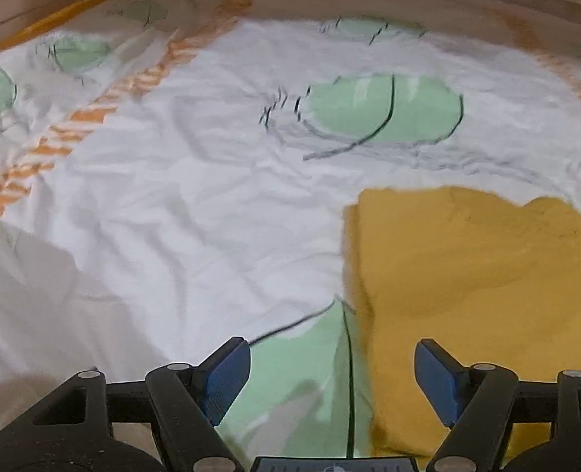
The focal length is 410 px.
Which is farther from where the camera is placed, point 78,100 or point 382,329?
point 78,100

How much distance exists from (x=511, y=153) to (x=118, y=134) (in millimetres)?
498

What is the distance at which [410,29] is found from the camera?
90.7cm

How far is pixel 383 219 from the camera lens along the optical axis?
33.5cm

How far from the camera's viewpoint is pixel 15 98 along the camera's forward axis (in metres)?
0.548

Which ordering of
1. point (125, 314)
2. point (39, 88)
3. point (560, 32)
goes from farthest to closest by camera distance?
point (560, 32) → point (39, 88) → point (125, 314)

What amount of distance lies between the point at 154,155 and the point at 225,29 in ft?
2.079

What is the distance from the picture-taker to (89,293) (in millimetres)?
280

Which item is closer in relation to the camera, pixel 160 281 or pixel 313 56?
pixel 160 281

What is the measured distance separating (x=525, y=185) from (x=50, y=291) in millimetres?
461

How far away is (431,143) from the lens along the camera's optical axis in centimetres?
45.8

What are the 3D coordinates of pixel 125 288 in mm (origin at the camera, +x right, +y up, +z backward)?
(-123, -38, -286)

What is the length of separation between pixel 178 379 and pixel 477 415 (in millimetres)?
70

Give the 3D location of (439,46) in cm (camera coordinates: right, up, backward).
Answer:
(32.3, 43.1, -80.3)

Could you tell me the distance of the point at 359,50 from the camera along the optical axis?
77.9 centimetres

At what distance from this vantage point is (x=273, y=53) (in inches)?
29.49

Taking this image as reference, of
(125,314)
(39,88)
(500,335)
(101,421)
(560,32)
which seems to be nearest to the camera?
(101,421)

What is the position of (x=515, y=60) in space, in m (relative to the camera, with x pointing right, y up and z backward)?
(0.491, 0.402, -0.753)

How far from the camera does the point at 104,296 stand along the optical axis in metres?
0.278

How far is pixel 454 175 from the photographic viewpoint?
399mm

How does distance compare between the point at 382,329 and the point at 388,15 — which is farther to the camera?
the point at 388,15

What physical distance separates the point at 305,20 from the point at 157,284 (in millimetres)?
955

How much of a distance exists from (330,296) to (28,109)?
23.48 inches
